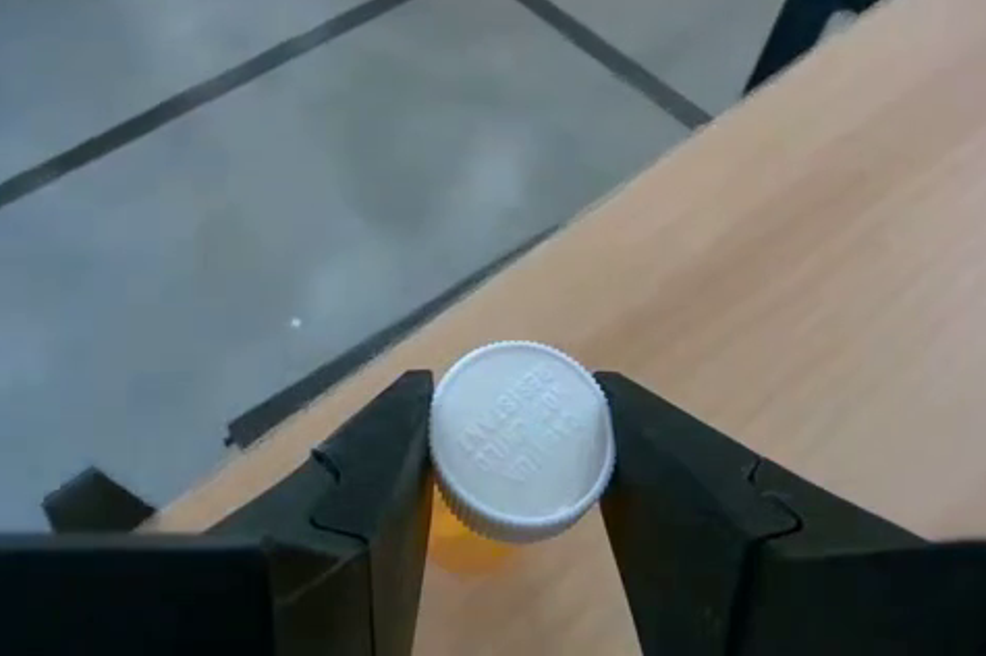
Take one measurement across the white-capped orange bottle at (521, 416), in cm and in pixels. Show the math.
Physical span ≈ 2.7 cm
Opposite edges: (520, 541), (523, 342)
Span in pixels = √((523 - 520)² + (541 - 342)²) = 199 px
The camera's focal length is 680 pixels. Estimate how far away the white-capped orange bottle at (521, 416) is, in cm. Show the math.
Depth = focal length × physical span / span in pixels = 680 × 2.7 / 199 = 9.2 cm
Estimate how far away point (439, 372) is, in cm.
17.5
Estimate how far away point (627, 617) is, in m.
0.144
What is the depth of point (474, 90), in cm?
162.4
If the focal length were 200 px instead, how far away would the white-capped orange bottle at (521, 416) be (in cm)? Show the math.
Depth = focal length × physical span / span in pixels = 200 × 2.7 / 199 = 2.7 cm
